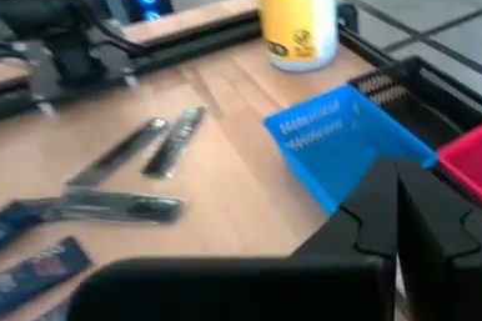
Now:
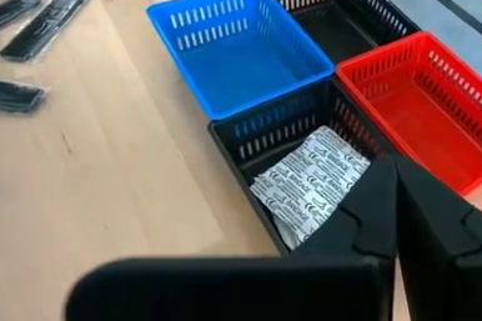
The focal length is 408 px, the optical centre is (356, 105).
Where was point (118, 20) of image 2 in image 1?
[230, 133]
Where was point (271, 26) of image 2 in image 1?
[365, 124]
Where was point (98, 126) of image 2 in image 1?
[229, 230]
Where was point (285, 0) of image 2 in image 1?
[371, 99]
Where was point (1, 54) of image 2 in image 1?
[143, 172]
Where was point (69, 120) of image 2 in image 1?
[205, 226]
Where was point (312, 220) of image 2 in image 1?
hidden
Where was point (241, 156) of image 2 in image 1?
hidden
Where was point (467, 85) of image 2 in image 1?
out of view
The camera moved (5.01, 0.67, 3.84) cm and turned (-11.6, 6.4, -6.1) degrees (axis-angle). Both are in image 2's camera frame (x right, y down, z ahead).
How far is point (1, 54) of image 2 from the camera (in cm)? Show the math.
Same point in image 1: (143, 172)
Lens distortion: small
Corrected for the turn = (143, 172) rotated by (11.6, -6.4, 6.1) degrees = (81, 64)
Disparity in x = 81 − 1 = 80 px
Pixels from centre = 81 − 356 = -275 px
Depth = (focal length × move right − pixels from centre × move ahead) / disparity = (408 × 5.01 − (-275) × 3.84) / 80 = (2044.08 − (-1056)) / 80 = 3100.08 / 80 = 38.8 cm
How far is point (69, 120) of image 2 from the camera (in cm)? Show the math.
Same point in image 1: (205, 226)
Lens distortion: small
Corrected for the turn = (205, 226) rotated by (11.6, -6.4, 6.1) degrees = (149, 125)
Disparity in x = 149 − 69 = 80 px
Pixels from centre = 149 − 356 = -207 px
Depth = (focal length × move right − pixels from centre × move ahead) / disparity = (408 × 5.01 − (-207) × 3.84) / 80 = (2044.08 − (-794.88)) / 80 = 2838.96 / 80 = 35.5 cm
